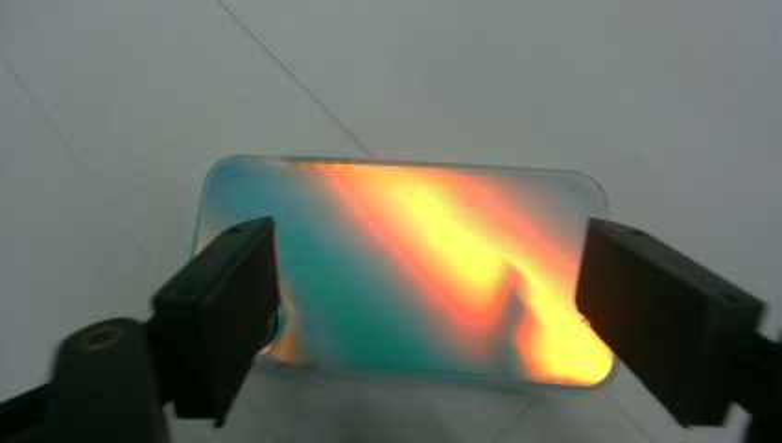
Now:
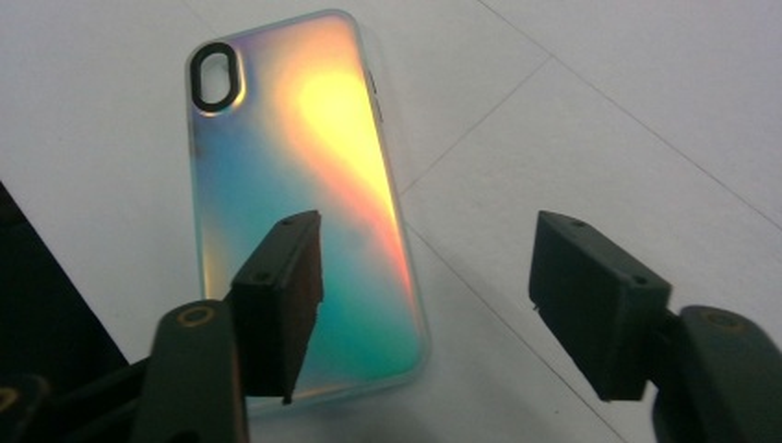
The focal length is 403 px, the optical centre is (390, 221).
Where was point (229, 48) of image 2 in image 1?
hidden
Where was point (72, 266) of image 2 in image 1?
out of view
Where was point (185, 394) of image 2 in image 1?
on the gripper
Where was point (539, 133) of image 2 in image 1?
out of view
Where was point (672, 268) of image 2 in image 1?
out of view
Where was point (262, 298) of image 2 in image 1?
on the gripper
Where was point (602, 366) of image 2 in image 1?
on the gripper
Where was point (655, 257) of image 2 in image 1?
out of view
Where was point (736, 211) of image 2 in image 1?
out of view
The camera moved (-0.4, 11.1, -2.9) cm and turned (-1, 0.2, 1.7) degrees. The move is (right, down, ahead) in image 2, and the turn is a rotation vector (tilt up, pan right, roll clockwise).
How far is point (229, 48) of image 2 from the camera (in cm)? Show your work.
Same point in image 1: hidden, so can't triangulate
Depth ≈ 17.3 cm
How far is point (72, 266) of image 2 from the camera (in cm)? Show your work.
Same point in image 1: out of view, so can't triangulate
Depth ≈ 15.7 cm
